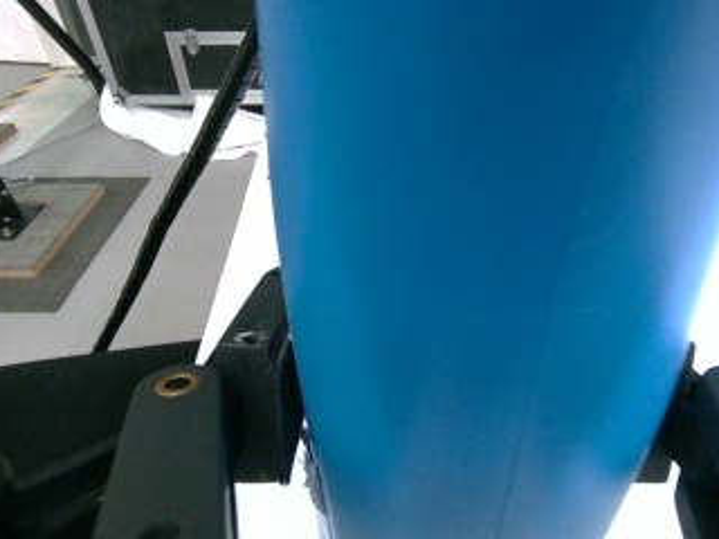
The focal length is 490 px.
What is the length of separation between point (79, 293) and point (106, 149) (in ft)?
2.63

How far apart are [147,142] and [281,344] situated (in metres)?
1.97

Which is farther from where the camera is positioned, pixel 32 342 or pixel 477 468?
pixel 32 342

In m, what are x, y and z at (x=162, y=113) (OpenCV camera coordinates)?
(-0.717, -0.573, 1.824)

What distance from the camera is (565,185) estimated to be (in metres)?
0.04

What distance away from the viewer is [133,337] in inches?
46.01

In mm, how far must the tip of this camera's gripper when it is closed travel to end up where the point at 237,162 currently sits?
1774

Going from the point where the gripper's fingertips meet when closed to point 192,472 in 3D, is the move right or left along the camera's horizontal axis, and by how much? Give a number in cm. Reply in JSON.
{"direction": "left", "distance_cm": 3.3}

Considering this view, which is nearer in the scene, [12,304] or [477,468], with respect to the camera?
[477,468]

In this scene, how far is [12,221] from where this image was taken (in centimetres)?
139.6

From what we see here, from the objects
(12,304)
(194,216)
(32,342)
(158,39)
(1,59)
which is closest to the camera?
(32,342)

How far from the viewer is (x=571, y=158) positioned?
0.126ft

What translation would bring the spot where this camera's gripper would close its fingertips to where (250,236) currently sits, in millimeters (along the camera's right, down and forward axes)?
(-74, -24, 160)

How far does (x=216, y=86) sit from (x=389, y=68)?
6.306ft

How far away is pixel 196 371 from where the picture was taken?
2.88 inches

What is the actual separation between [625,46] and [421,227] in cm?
2.1

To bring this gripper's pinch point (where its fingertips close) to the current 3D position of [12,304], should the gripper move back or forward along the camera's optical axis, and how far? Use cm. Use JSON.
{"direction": "forward", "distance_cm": 111.0}

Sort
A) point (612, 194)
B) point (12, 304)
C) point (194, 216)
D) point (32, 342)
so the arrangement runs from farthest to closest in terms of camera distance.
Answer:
point (194, 216)
point (12, 304)
point (32, 342)
point (612, 194)

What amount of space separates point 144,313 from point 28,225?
51.9 centimetres

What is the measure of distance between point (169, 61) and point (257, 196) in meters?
1.70

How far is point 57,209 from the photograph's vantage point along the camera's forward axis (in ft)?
4.89

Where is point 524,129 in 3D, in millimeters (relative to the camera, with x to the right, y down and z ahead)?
(13, -11, 38)

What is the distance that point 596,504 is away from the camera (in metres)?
0.07

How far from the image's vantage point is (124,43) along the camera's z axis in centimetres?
170.9

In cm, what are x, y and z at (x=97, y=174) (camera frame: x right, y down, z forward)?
(-88.1, -32.3, 169.2)

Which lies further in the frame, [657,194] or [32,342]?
[32,342]

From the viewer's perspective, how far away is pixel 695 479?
66 millimetres
